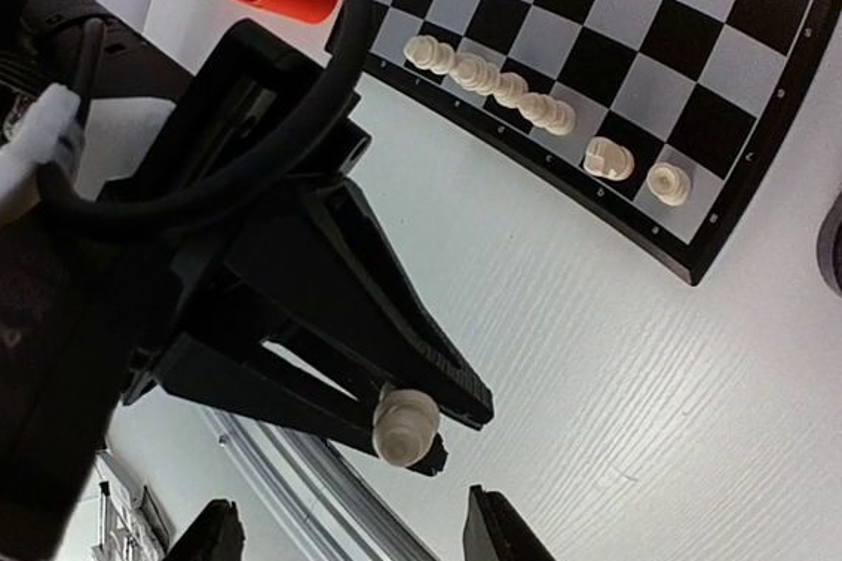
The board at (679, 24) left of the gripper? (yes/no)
no
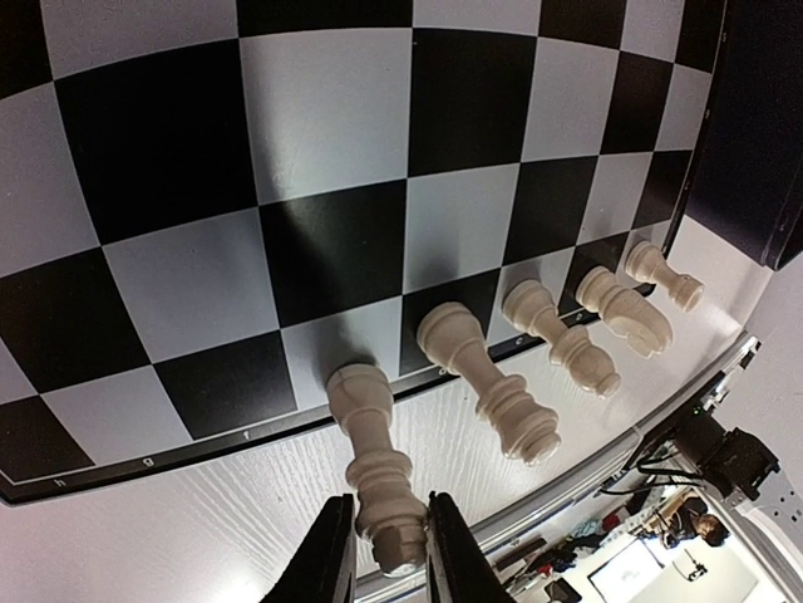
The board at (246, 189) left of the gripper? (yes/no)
yes
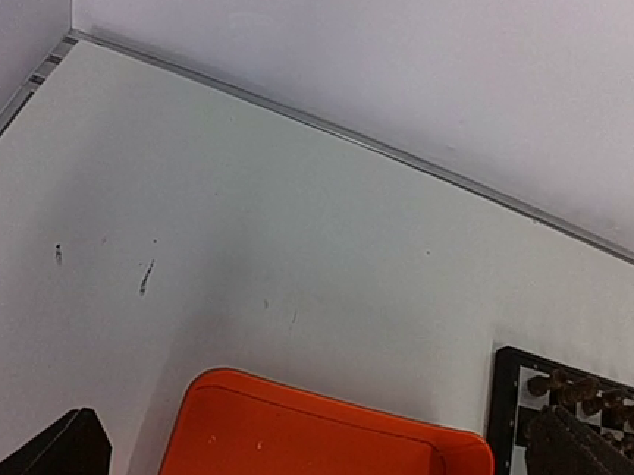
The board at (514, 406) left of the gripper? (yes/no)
no
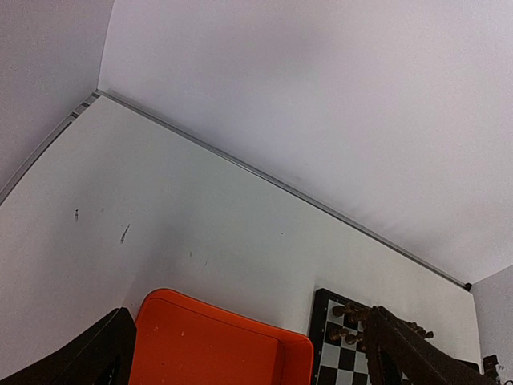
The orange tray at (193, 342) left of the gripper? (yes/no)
yes
